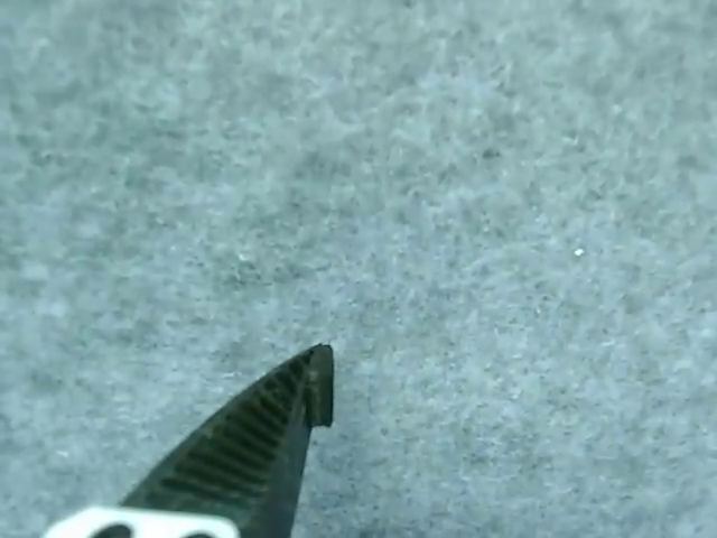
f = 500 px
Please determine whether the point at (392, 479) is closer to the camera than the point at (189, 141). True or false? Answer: False
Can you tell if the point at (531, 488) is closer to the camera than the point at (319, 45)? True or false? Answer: False
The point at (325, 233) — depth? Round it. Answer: 5 inches
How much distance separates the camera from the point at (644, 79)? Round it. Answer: 5 inches
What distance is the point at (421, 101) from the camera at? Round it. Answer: 5 inches
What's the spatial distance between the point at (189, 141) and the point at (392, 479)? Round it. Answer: 4 inches
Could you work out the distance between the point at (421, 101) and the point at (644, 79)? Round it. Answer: 2 inches
